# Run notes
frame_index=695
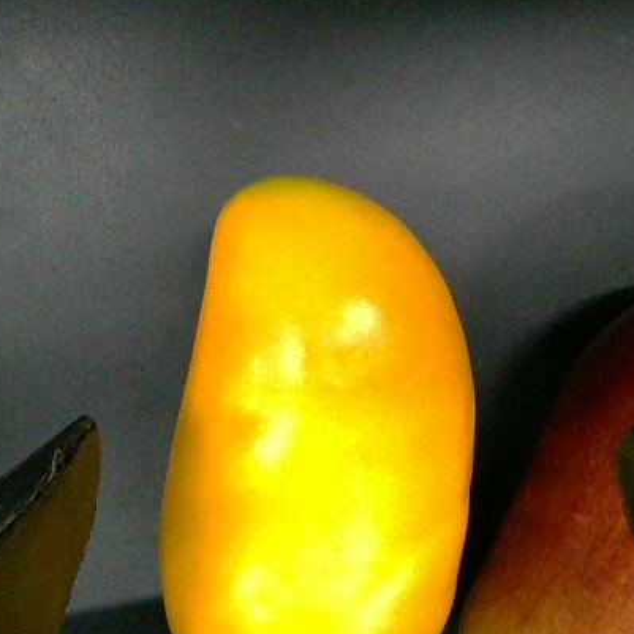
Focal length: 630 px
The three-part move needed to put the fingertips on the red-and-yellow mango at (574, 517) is 4.6 centimeters to the right, 3.0 centimeters down and 1.1 centimeters forward.
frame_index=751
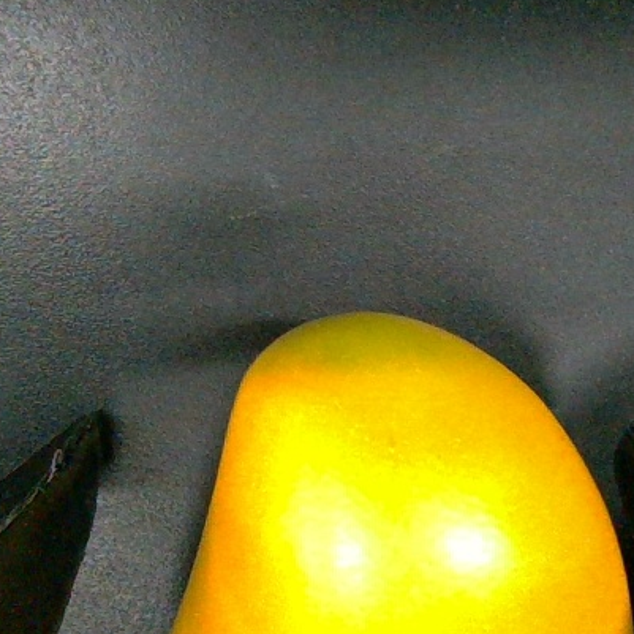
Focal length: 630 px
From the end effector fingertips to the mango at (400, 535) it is 3.6 centimeters.
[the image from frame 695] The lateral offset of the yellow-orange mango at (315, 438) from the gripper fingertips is 0.6 centimeters to the left.
